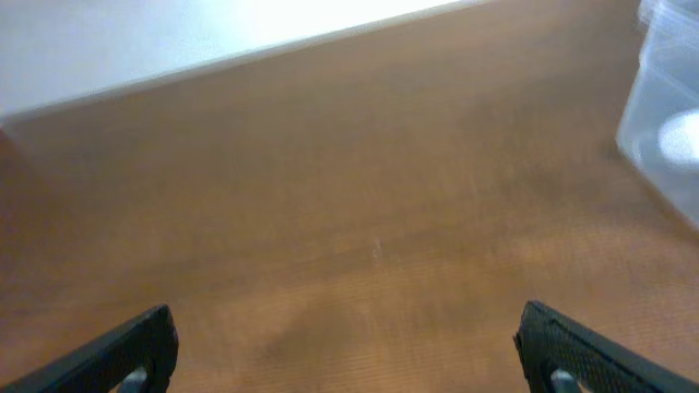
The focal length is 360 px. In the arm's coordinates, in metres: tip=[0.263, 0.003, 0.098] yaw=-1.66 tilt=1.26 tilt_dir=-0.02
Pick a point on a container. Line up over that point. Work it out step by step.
Container: pixel (659, 129)
Where the gripper would land: below the picture
Offset right in the picture ~ 0.178 m
Offset up in the picture ~ 0.138 m
Picture right, in the arm's axes = (cos(yaw), sin(yaw)) = (cos(-1.66), sin(-1.66)) = (-0.089, -0.996)
Picture up, in the arm's axes = (-sin(yaw), cos(yaw)) = (0.996, -0.089)
Move = offset right * picture right + offset up * picture up = 0.178 * (-0.089, -0.996) + 0.138 * (0.996, -0.089) = (0.122, -0.190) m
Target = tip + move = (0.263, 0.003) + (0.122, -0.190) = (0.385, -0.187) m
Length of the move = sqrt(0.122**2 + (-0.190)**2) = 0.226 m
Already lined up (within 0.02 m)? 0.226 >= 0.02, so no
